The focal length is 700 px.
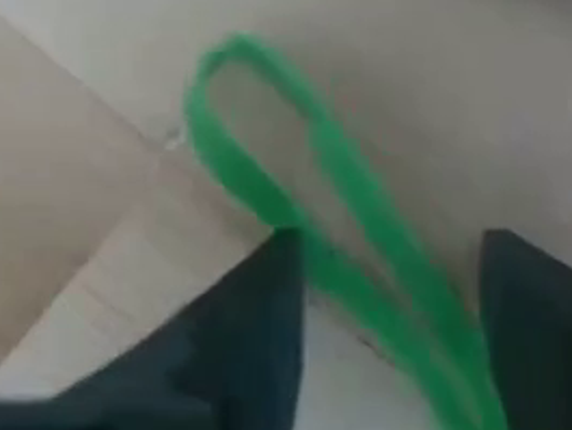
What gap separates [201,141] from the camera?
103 mm

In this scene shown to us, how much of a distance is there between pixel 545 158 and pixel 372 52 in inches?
1.17

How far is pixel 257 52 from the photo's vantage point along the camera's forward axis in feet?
0.330

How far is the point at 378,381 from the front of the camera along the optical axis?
0.352 ft

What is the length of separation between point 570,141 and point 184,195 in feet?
0.188

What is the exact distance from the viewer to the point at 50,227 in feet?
0.351

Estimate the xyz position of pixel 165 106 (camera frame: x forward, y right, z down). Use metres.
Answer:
(0.103, -0.018, -0.016)

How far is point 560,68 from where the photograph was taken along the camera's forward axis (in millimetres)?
99

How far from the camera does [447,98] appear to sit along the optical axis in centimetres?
10.0

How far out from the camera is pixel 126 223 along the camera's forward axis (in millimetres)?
106

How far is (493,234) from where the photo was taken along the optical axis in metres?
0.102

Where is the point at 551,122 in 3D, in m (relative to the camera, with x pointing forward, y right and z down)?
(0.100, 0.039, -0.014)
